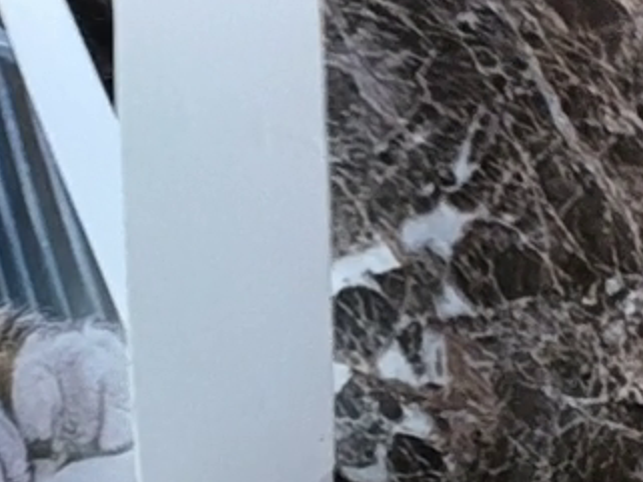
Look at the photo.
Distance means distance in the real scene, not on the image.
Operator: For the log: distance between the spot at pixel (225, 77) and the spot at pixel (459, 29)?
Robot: 1.5 inches
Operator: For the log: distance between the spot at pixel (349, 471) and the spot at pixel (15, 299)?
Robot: 2.9 inches
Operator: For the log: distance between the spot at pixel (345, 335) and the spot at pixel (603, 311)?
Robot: 1.6 inches
